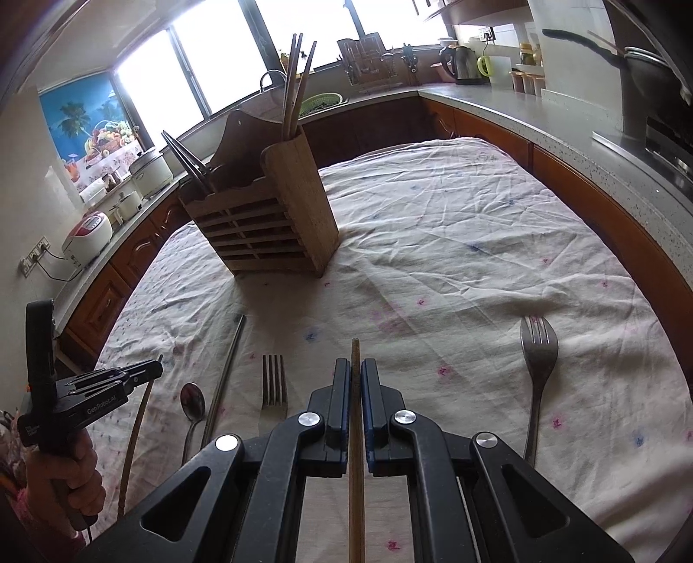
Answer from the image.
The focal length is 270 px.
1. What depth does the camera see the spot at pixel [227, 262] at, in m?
0.316
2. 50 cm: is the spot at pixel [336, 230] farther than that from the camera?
no
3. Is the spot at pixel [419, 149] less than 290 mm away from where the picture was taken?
no
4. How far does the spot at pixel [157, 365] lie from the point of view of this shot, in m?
0.218
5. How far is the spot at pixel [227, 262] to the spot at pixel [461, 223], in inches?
11.3
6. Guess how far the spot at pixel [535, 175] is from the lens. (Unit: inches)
15.0
